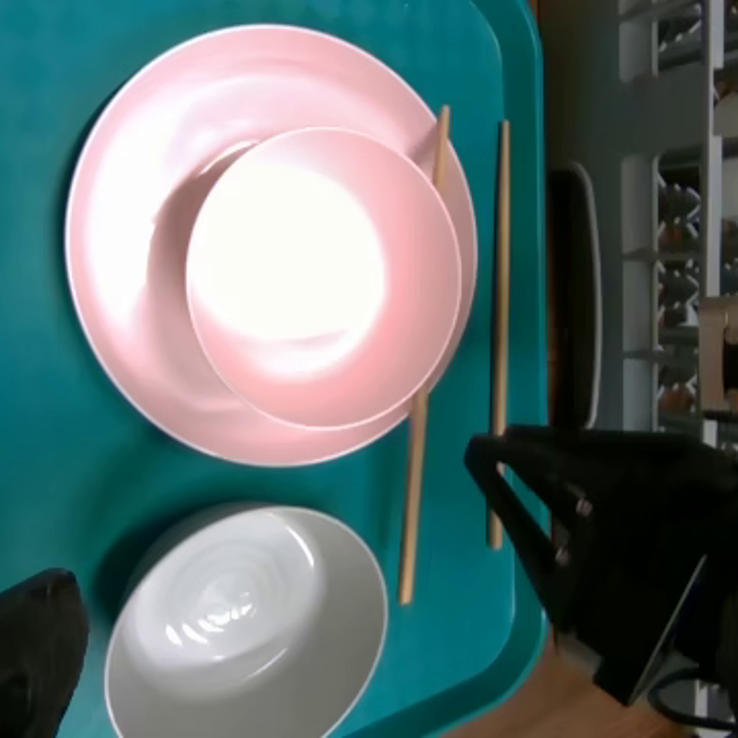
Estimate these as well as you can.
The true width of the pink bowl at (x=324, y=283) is 11.6 cm.
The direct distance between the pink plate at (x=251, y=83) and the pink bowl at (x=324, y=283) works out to 9.1 cm.
